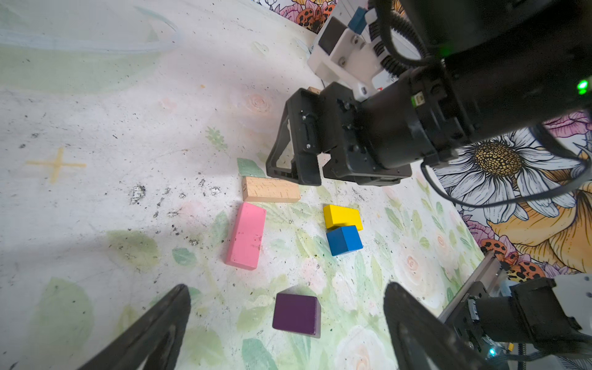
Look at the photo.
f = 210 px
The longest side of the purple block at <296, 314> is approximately 45 mm.
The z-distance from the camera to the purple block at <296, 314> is 200 mm.
